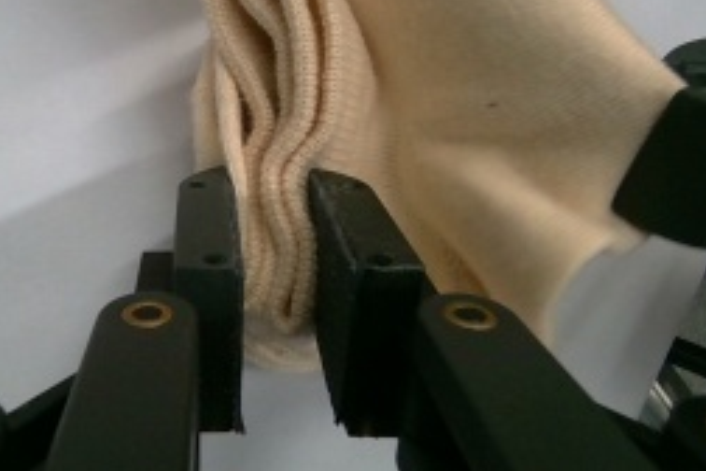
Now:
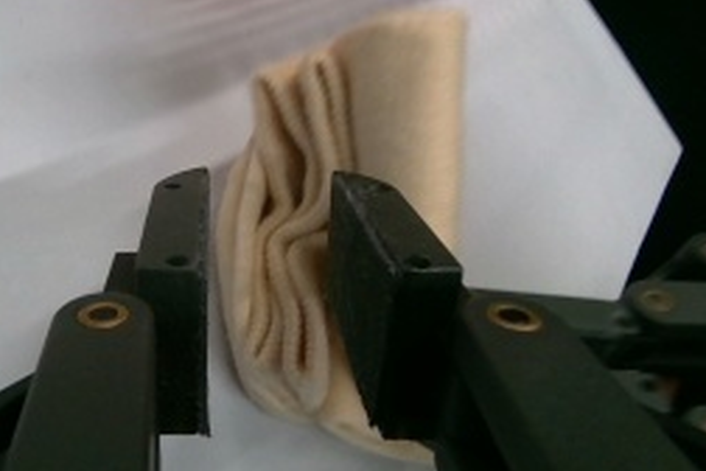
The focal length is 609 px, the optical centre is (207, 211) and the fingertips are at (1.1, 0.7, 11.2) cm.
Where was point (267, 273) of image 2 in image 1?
[259, 200]
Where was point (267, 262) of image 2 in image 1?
[259, 187]
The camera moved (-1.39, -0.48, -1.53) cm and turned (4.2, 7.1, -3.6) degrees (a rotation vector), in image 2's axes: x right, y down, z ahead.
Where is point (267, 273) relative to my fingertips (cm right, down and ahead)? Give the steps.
Match in image 1: (259, 200)
Lens distortion: small
Corrected for the turn = (259, 200) rotated by (-4.2, -7.1, 3.6) degrees = (183, 246)
Disparity in x = 183 - 267 = -84 px
Pixels from centre = 183 - 207 = -24 px
Depth = (focal length * move right - pixels from centre * move ahead) / disparity = (609 * (-1.39) - (-24) * (-1.53)) / (-84) = (-846.51 - 36.72) / (-84) = -883.23 / (-84) = 10.5 cm
Right of the camera = (x - centre x) * depth / focal length = (267 - 207) * 10.5 / 609 = 1.0 cm
Down from the camera = (y - centre y) * depth / focal length = (273 - 211) * 10.5 / 609 = 1.1 cm
Offset = (right, down, depth) - fingertips = (1.0, 1.1, 10.5) - (1.1, 0.7, 11.2) = (-0.1, 0.4, -0.7) cm
Between the fingers? yes
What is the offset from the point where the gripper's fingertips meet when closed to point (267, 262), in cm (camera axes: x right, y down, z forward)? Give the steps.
Match in image 1: (259, 187)
Lens distortion: small
Corrected for the turn = (259, 187) rotated by (-4.2, -7.1, 3.6) degrees = (183, 233)
Disparity in x = 183 - 267 = -84 px
Pixels from centre = 183 - 207 = -24 px
Depth = (focal length * move right - pixels from centre * move ahead) / disparity = (609 * (-1.39) - (-24) * (-1.53)) / (-84) = (-846.51 - 36.72) / (-84) = -883.23 / (-84) = 10.5 cm
Right of the camera = (x - centre x) * depth / focal length = (267 - 207) * 10.5 / 609 = 1.0 cm
Down from the camera = (y - centre y) * depth / focal length = (262 - 211) * 10.5 / 609 = 0.9 cm
Offset = (right, down, depth) - fingertips = (1.0, 0.9, 10.5) - (1.1, 0.7, 11.2) = (-0.1, 0.2, -0.7) cm
Between the fingers? yes
